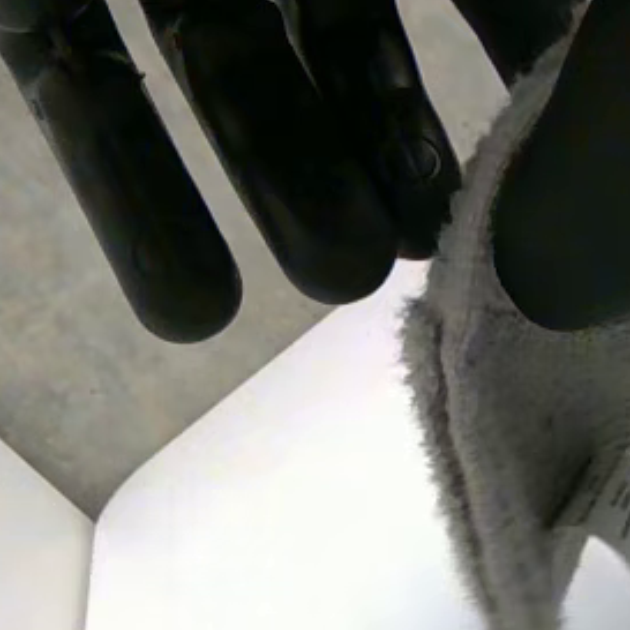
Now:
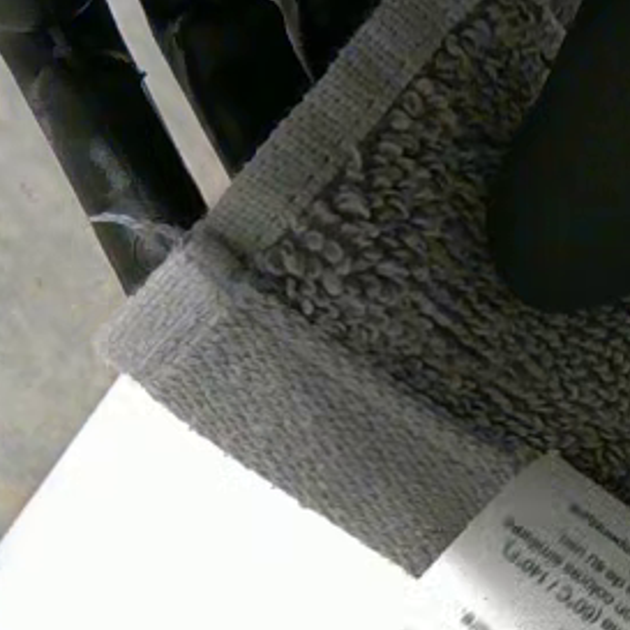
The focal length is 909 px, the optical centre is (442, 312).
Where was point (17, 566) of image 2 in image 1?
[168, 482]
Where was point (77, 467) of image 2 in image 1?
[227, 422]
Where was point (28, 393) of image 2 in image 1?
[201, 356]
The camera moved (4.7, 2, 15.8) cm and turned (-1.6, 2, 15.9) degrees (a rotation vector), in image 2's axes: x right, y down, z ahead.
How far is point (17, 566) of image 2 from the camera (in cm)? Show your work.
Same point in image 1: (168, 482)
Lens distortion: small
Corrected for the turn = (168, 482) rotated by (1.6, -2, -15.9) degrees = (189, 531)
Disparity in x = 189 - 17 = 172 px
Pixels from centre = 189 - 442 = -253 px
Depth = (focal length · move right - pixels from centre · move ahead) / disparity = (909 · 4.7 - (-253) · 15.8) / 172 = (4272.3 - (-3997.4)) / 172 = 8269.7 / 172 = 48.1 cm
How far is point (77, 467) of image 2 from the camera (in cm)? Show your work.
Same point in image 1: (227, 422)
Lens distortion: small
Corrected for the turn = (227, 422) rotated by (1.6, -2, -15.9) degrees = (230, 457)
Disparity in x = 230 - 77 = 153 px
Pixels from centre = 230 - 442 = -212 px
Depth = (focal length · move right - pixels from centre · move ahead) / disparity = (909 · 4.7 - (-212) · 15.8) / 153 = (4272.3 - (-3349.6)) / 153 = 7621.9 / 153 = 49.8 cm
